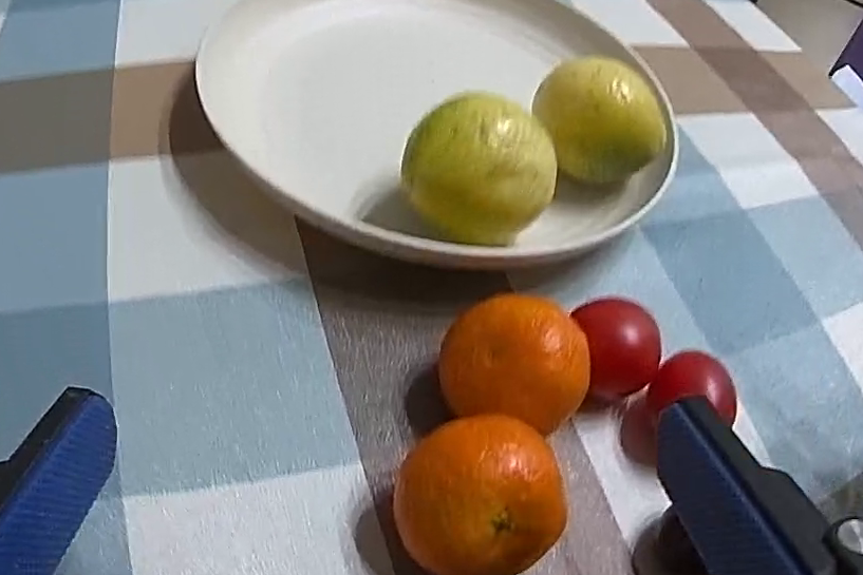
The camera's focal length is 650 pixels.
the yellow-green fruit located at 475,163 grasp width: 0.046m
the white plate/the yellow-green fruit located at 475,163 farther from lens: the white plate
